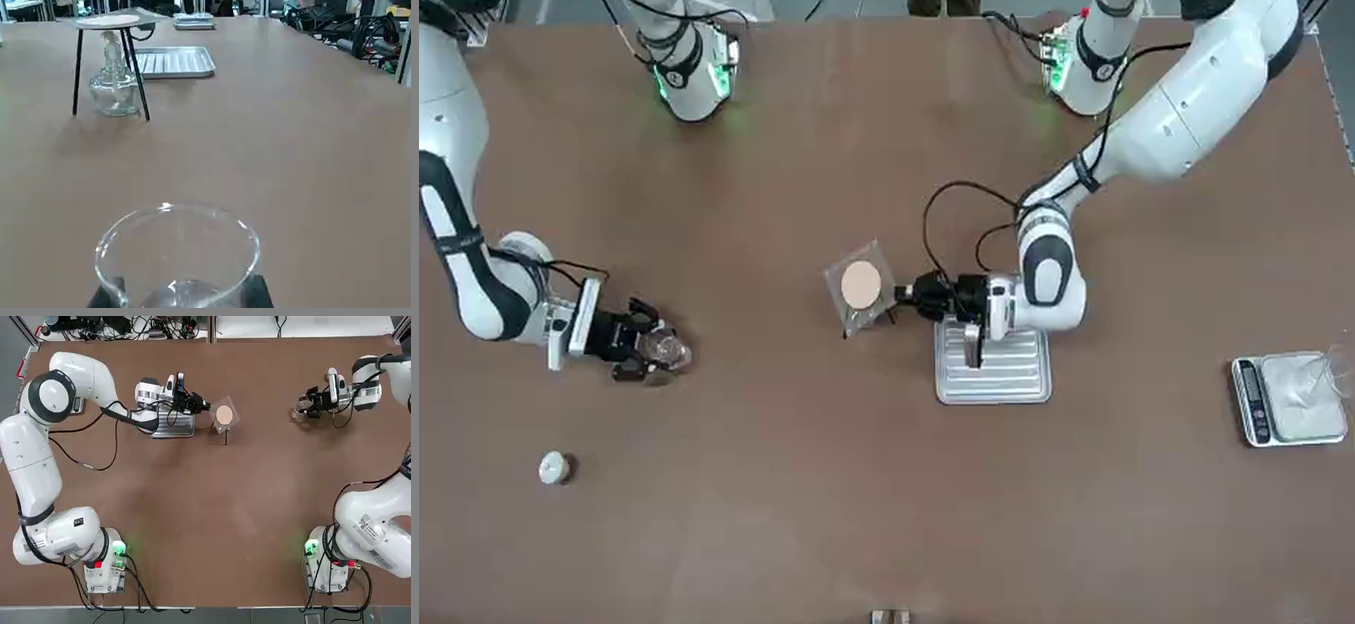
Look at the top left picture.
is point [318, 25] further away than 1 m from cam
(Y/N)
Y
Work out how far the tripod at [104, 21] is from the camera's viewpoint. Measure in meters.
0.475 m
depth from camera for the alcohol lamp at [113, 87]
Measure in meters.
0.496 m
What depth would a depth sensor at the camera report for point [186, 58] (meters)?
0.820 m
